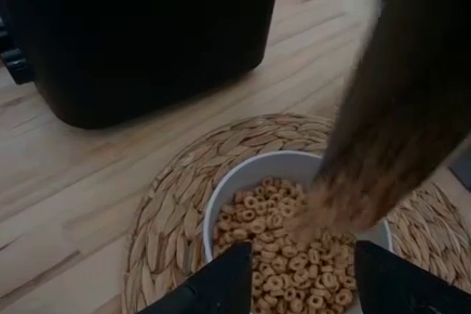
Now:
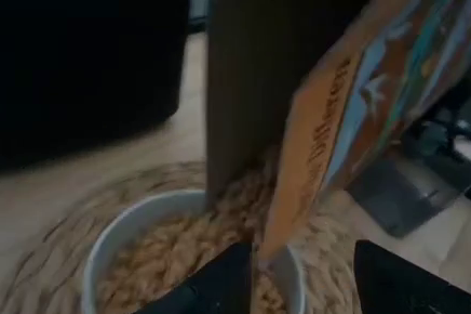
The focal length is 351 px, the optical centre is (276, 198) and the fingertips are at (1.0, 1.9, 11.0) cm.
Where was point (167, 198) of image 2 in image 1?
[261, 160]
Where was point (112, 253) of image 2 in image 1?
[219, 209]
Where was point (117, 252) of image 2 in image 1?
[222, 208]
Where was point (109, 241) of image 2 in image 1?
[217, 202]
